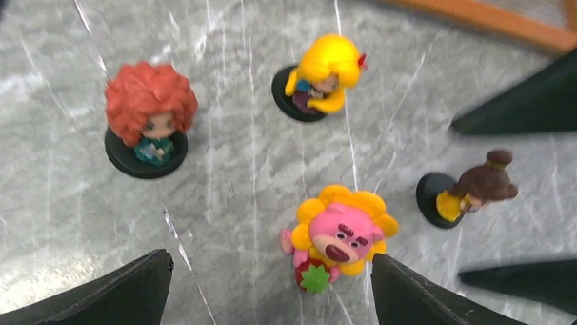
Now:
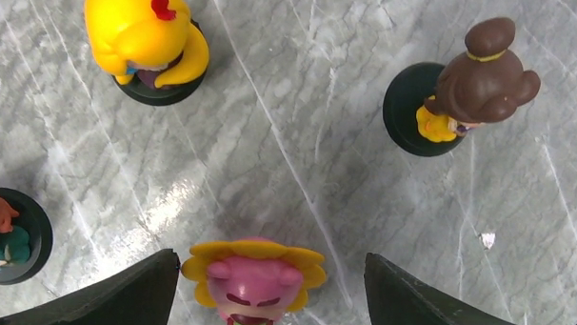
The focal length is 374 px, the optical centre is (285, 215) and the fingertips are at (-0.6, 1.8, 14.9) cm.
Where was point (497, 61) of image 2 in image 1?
[500, 171]
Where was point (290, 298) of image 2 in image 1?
[368, 250]
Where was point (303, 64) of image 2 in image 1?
[380, 140]
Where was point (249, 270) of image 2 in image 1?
[357, 215]
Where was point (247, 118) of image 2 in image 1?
[340, 153]
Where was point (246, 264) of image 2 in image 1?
[355, 211]
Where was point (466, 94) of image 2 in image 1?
[481, 181]
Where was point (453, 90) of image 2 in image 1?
[474, 178]
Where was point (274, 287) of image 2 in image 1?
[369, 231]
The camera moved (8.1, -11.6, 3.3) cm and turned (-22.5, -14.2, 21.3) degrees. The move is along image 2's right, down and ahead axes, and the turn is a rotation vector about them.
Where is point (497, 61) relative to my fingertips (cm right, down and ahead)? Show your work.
Same point in image 1: (500, 171)
Lens distortion: small
With the camera's turn undone = (500, 171) rotated by (22.5, 14.2, -21.3) degrees = (633, -163)
Disparity in y = -163 - 61 = -224 px
Pixels from centre = -163 - 215 = -378 px
Depth = (focal length × move down - pixels from centre × move ahead) / disparity = (374 × (-11.6) - (-378) × 3.3) / (-224) = (-4338.4 - (-1247.4)) / (-224) = -3091 / (-224) = 13.8 cm
Right of the camera = (x - centre x) × depth / focal length = (497 - 285) × 13.8 / 374 = 7.8 cm
Down from the camera = (y - centre y) × depth / focal length = (61 - 215) × 13.8 / 374 = -5.7 cm
Offset = (right, down, depth) - fingertips = (7.8, -5.7, 13.8) - (-0.6, 1.8, 14.9) = (8.4, -7.5, -1.1) cm
Would closing now pinch that exact spot? no
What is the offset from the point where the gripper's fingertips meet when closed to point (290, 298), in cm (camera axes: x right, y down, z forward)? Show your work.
Same point in image 1: (368, 250)
Lens distortion: small
With the camera's turn undone = (368, 250) rotated by (22.5, 14.2, -21.3) degrees = (459, 40)
Disparity in y = 40 - 298 = -258 px
Pixels from centre = 40 - 215 = -175 px
Depth = (focal length × move down - pixels from centre × move ahead) / disparity = (374 × (-11.6) - (-175) × 3.3) / (-258) = (-4338.4 - (-577.5)) / (-258) = -3760.9 / (-258) = 14.6 cm
Right of the camera = (x - centre x) × depth / focal length = (290 - 285) × 14.6 / 374 = 0.2 cm
Down from the camera = (y - centre y) × depth / focal length = (298 - 215) × 14.6 / 374 = 3.2 cm
Offset = (right, down, depth) - fingertips = (0.2, 3.2, 14.6) - (-0.6, 1.8, 14.9) = (0.8, 1.4, -0.3) cm
Would closing now pinch that exact spot? yes
